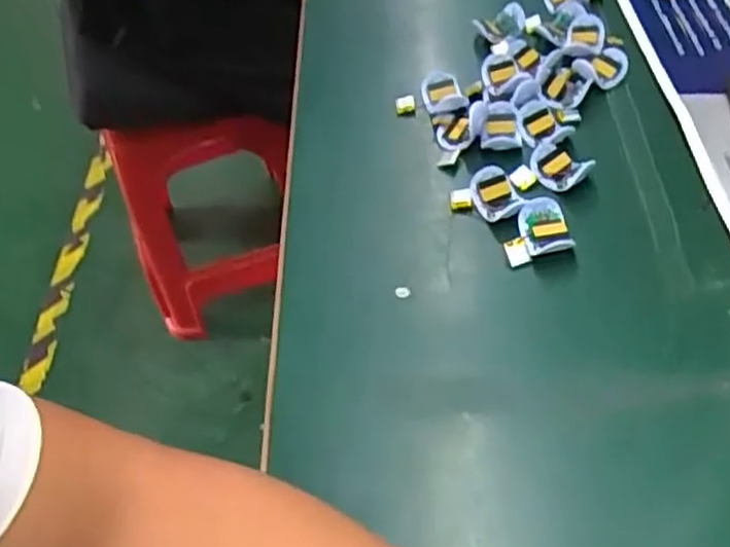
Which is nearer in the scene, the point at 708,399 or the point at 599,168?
the point at 708,399

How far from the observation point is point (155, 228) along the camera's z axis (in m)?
1.307

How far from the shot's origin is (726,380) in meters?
0.413

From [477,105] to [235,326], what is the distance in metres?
0.927

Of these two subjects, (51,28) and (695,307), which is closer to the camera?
(695,307)

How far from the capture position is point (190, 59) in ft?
3.357

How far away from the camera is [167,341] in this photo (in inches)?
57.35

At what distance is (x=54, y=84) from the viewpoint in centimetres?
136.1

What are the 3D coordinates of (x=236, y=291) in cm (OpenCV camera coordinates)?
(-23.1, 3.3, 136.5)

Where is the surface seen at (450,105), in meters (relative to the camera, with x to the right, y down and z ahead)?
(0.067, -0.130, 0.581)

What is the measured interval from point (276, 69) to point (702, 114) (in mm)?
570

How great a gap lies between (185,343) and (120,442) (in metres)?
1.108

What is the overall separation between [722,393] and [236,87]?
31.17 inches

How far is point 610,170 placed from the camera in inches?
20.52

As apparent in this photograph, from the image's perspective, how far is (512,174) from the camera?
527 mm

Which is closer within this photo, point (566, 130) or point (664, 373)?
point (664, 373)

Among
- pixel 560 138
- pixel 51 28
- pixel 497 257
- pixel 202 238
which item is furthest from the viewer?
pixel 202 238

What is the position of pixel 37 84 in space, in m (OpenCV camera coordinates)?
(-0.581, -0.335, 1.385)

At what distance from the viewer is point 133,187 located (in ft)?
3.973

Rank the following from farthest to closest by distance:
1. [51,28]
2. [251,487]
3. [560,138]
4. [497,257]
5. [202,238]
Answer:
[202,238] > [51,28] > [560,138] > [497,257] > [251,487]

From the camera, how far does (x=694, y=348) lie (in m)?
0.429

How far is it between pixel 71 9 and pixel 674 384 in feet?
3.018

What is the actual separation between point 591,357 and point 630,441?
5.6cm
